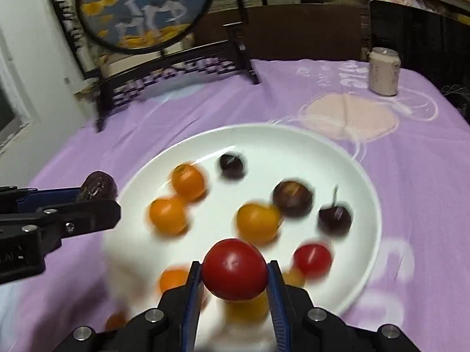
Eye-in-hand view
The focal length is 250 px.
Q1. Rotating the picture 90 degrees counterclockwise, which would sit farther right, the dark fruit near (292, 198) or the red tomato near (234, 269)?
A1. the red tomato

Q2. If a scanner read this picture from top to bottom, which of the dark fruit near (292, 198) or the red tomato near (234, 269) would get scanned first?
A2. the dark fruit

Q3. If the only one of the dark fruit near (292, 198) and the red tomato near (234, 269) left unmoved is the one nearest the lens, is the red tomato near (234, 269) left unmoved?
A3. yes

